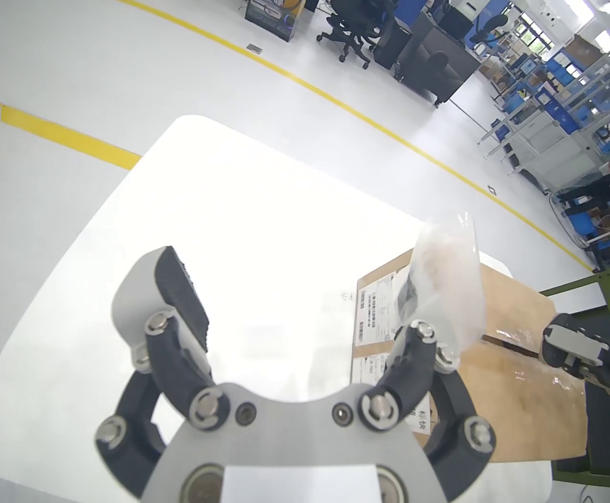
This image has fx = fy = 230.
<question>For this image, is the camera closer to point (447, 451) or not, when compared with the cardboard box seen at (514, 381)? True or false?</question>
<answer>true</answer>
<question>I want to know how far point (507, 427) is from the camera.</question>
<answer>That's 21.6 centimeters.</answer>
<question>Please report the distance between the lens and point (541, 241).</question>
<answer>It's roughly 267.0 centimeters from the lens.</answer>
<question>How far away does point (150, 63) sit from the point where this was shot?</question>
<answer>Point (150, 63) sits about 132.7 centimeters away.</answer>
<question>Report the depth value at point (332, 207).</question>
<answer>50.5 centimeters.</answer>
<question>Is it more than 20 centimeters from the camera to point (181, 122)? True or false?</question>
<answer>true</answer>
